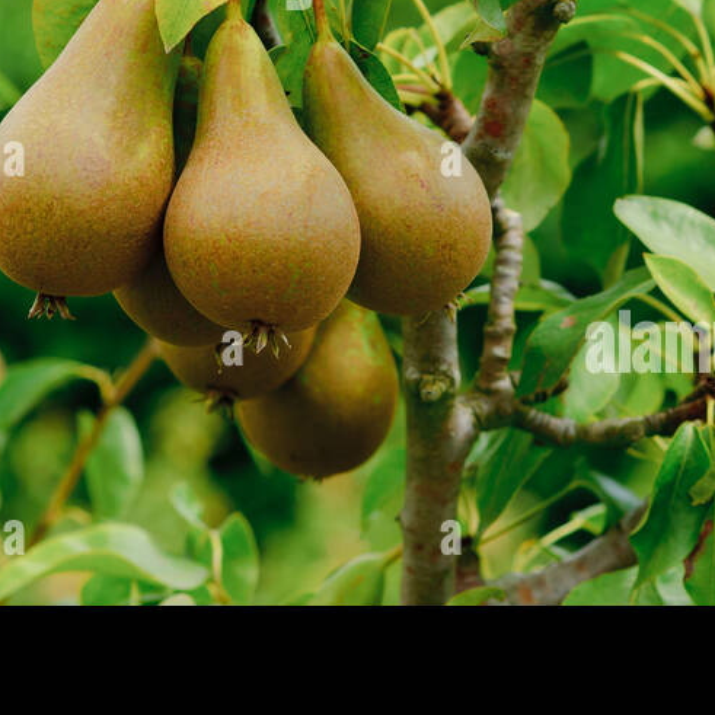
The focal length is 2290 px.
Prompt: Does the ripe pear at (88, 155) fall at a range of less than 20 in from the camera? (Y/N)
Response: N

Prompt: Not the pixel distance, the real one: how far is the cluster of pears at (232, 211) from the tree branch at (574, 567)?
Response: about 12.1 in

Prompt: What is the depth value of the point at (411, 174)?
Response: about 26.5 in

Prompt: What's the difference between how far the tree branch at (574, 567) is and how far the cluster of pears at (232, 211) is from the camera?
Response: about 9.2 in

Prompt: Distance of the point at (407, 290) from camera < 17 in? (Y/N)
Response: N

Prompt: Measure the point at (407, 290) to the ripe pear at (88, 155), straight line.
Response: about 4.1 in

